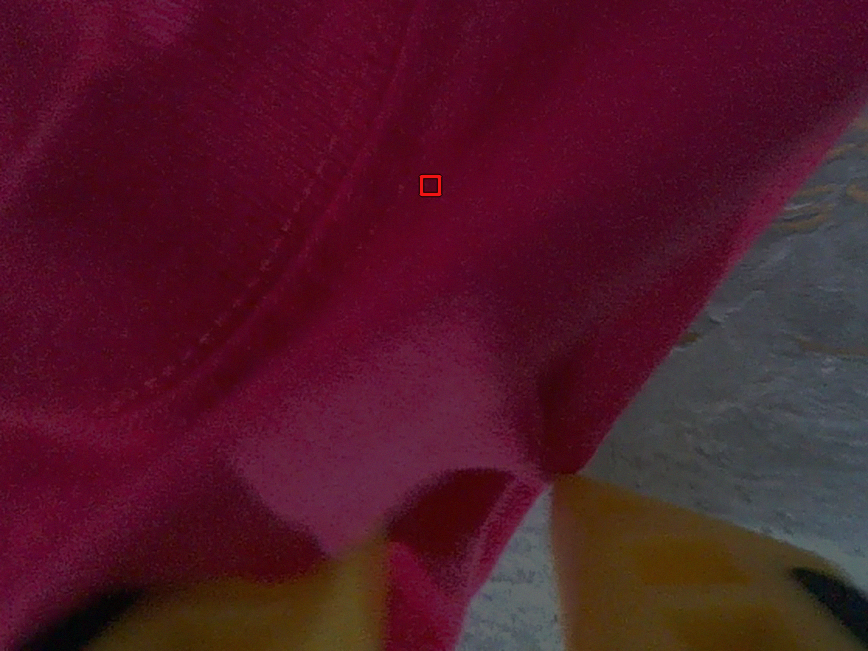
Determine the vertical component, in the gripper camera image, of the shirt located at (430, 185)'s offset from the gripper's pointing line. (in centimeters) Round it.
up 5cm
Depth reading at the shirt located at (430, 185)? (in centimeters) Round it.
8cm
